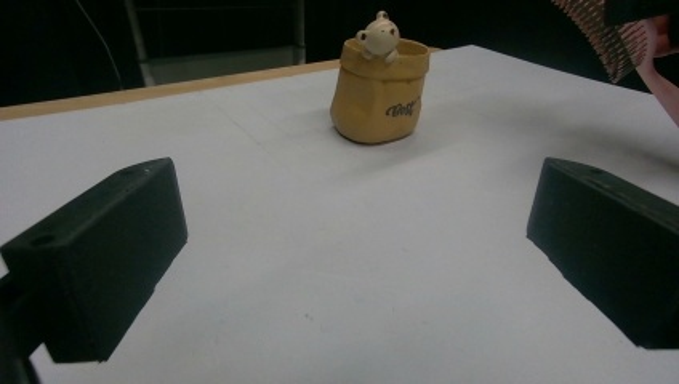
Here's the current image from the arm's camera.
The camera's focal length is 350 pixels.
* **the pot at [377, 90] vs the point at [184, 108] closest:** the pot at [377, 90]
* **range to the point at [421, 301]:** 18.0 cm
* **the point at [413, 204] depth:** 24.9 cm
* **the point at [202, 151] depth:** 29.1 cm
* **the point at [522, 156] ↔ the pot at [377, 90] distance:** 15.1 cm
